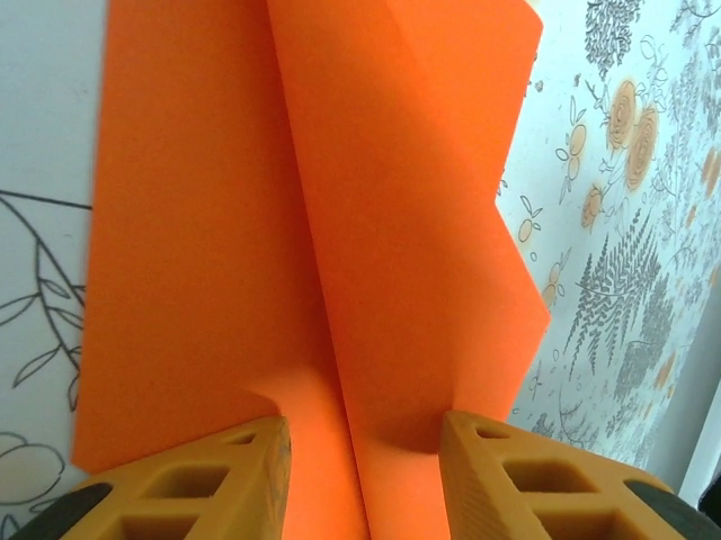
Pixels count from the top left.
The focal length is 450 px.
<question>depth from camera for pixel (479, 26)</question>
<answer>103 mm</answer>
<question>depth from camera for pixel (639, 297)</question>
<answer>292 mm</answer>
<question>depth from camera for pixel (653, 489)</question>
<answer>60 mm</answer>
